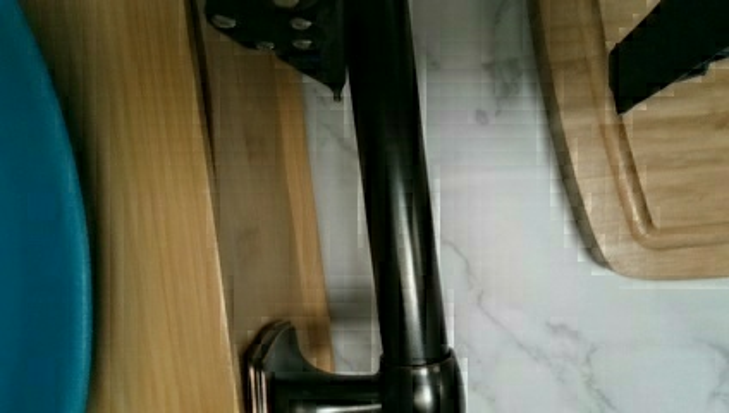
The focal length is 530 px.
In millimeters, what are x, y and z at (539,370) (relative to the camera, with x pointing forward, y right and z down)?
(254, 80, 81)

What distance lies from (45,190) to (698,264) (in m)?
0.241

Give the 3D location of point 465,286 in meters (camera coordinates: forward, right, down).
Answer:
(0.256, 0.045, 0.041)

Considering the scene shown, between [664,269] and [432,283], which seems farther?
[664,269]

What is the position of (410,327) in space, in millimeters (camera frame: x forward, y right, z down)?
(166, 12, 40)

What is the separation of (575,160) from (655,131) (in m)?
0.035

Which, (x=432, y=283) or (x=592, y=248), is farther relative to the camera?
(x=592, y=248)

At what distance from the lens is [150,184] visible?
5.04 inches

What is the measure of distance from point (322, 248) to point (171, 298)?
130 millimetres

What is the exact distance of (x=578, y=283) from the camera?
0.251 meters

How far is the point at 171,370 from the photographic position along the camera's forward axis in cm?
13.0

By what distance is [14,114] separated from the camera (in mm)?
111

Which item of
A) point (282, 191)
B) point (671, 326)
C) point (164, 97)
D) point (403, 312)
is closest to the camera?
point (164, 97)

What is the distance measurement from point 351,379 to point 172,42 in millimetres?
115

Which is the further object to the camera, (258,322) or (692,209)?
(692,209)

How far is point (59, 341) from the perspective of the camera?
111 millimetres

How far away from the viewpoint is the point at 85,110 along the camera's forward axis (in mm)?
128

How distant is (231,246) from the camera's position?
14.6 cm

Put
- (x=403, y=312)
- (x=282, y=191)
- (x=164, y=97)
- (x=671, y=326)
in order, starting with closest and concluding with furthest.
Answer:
(x=164, y=97) → (x=403, y=312) → (x=282, y=191) → (x=671, y=326)

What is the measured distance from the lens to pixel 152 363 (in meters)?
0.130

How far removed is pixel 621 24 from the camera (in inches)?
8.90

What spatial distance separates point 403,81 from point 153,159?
7.7 cm

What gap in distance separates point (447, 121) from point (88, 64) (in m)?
0.162
